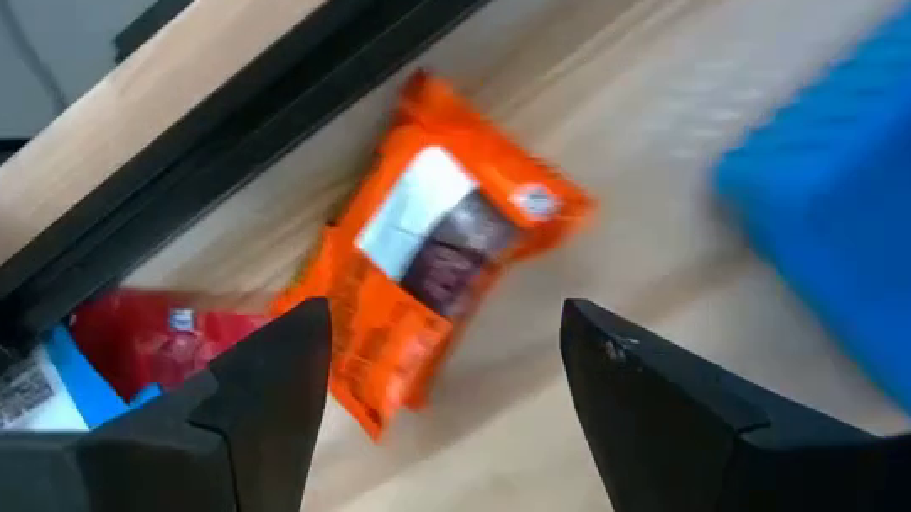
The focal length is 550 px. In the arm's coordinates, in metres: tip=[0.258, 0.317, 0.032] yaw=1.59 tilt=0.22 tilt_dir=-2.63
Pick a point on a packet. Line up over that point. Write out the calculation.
Packet: pixel (460, 208)
Spot straight below the gripper: (453, 310)
Error right in the picture ≈ 0.000 m
Error up in the picture ≈ 0.022 m
Picture right, in the arm's axes = (cos(yaw), sin(yaw)) = (cos(1.59), sin(1.59)) = (-0.019, 1.000)
Picture up, in the arm's axes = (-sin(yaw), cos(yaw)) = (-1.000, -0.019)
Move = error right × picture right + error up × picture up = 0.000 × (-0.019, 1.000) + 0.022 × (-1.000, -0.019) = (-0.022, 0.000) m
New position = tip + move = (0.258, 0.317) + (-0.022, 0.000) = (0.236, 0.317) m
Length of the move = √((-0.022)² + 0.000²) = 0.022 m
Already lined up (within 0.02 m)? 0.022 ≥ 0.02, so no
